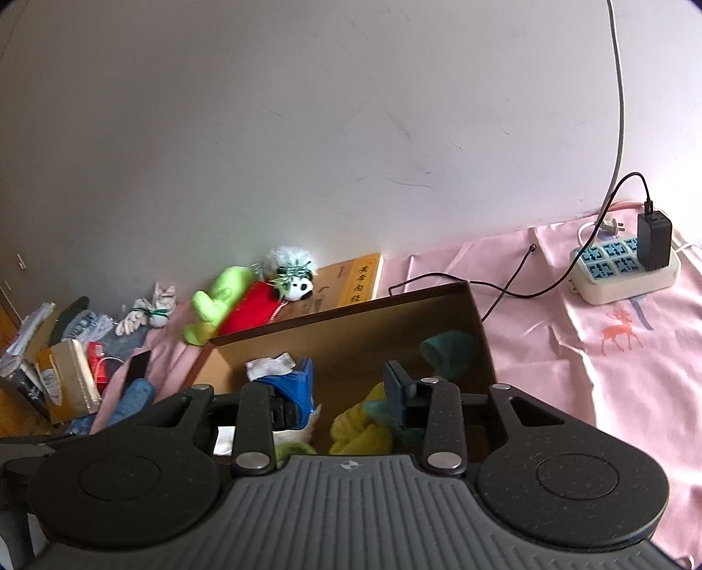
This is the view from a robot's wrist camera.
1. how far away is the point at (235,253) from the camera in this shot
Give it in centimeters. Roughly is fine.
approx. 67 centimeters
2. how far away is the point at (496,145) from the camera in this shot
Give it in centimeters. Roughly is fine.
approx. 45 centimeters
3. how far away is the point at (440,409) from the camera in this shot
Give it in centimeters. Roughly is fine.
approx. 8 centimeters
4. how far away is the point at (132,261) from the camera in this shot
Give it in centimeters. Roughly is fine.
approx. 76 centimeters
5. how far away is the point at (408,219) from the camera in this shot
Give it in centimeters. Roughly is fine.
approx. 56 centimeters
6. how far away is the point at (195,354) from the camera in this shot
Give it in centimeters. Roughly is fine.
approx. 59 centimeters
